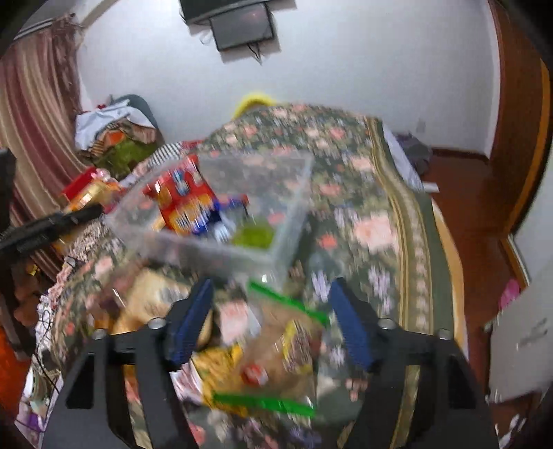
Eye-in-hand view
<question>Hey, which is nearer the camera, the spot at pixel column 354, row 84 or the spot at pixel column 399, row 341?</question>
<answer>The spot at pixel column 399, row 341.</answer>
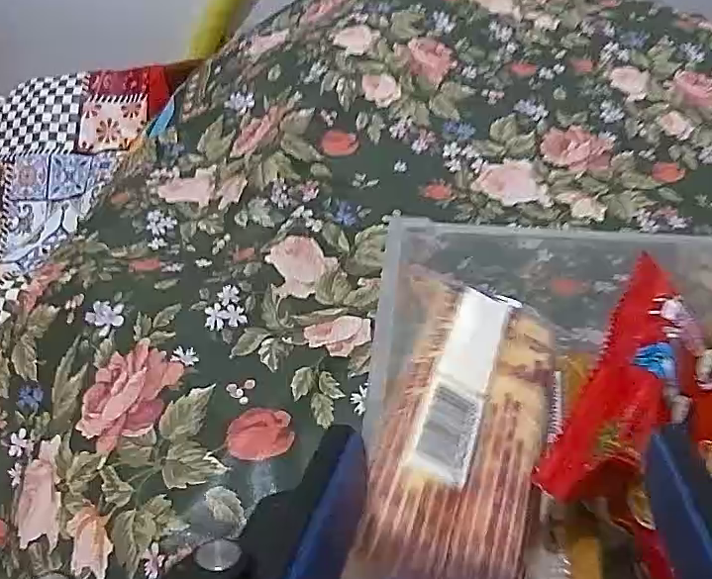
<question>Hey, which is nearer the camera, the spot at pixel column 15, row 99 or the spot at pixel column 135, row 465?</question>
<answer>The spot at pixel column 135, row 465.</answer>
